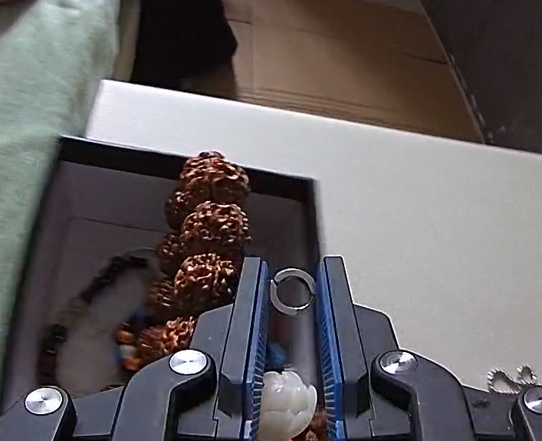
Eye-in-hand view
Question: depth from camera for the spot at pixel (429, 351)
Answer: It's roughly 22.6cm from the lens.

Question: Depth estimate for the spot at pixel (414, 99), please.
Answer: 105.0cm or so.

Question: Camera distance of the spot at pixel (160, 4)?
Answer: Its depth is about 62.5cm.

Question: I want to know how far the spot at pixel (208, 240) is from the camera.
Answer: The spot at pixel (208, 240) sits about 14.1cm away.

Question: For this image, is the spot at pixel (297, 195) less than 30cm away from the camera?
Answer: yes

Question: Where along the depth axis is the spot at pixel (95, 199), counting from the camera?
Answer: It's 19.2cm away.

